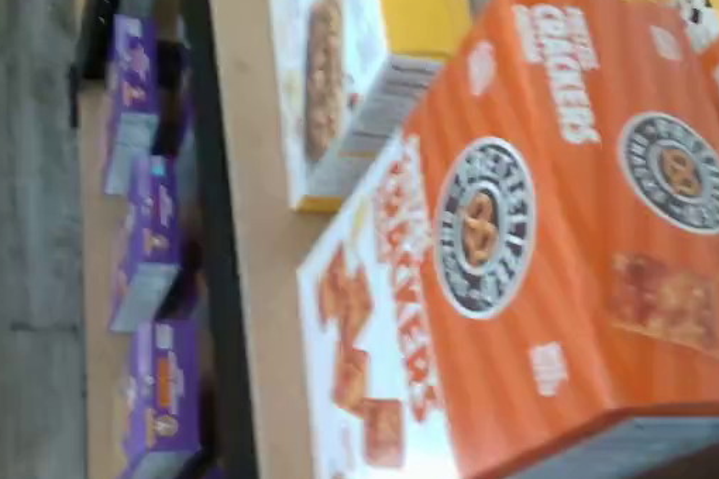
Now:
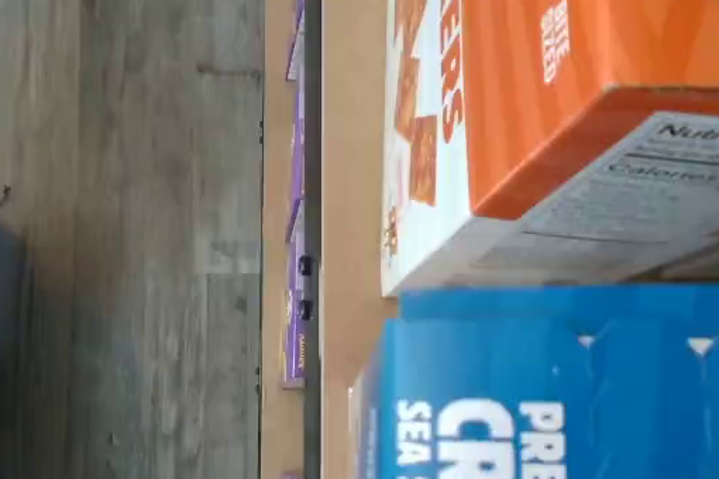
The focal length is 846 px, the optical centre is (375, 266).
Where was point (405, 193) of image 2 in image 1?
[357, 460]
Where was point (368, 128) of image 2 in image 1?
[296, 401]
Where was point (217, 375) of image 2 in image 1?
out of view
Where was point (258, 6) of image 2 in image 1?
[74, 263]
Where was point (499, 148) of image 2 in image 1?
[493, 435]
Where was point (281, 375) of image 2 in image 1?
out of view
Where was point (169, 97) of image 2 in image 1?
out of view
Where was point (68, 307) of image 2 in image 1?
out of view
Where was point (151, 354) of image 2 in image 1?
out of view
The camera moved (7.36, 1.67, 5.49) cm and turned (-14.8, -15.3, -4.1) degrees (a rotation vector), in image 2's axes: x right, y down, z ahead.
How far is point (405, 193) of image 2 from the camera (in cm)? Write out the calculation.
Same point in image 1: (357, 460)
Lens distortion: small
With the camera's turn undone = (357, 460) rotated by (14.8, 15.3, 4.1) degrees = (580, 246)
Parallax in x = 580 − 405 = 175 px
Pixels from centre = 580 − 375 = 205 px
Depth = (focal length × move right − pixels from centre × move ahead) / parallax = (846 × 7.36 − 205 × 5.49) / 175 = (6226.56 − 1125.45) / 175 = 5101.11 / 175 = 29.1 cm
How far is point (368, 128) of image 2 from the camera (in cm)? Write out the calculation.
Same point in image 1: (296, 401)
Lens distortion: small
With the camera's turn undone = (296, 401) rotated by (14.8, 15.3, 4.1) degrees = (523, 182)
Parallax in x = 523 − 368 = 155 px
Pixels from centre = 523 − 375 = 148 px
Depth = (focal length × move right − pixels from centre × move ahead) / parallax = (846 × 7.36 − 148 × 5.49) / 155 = (6226.56 − 812.52) / 155 = 5414.04 / 155 = 34.9 cm
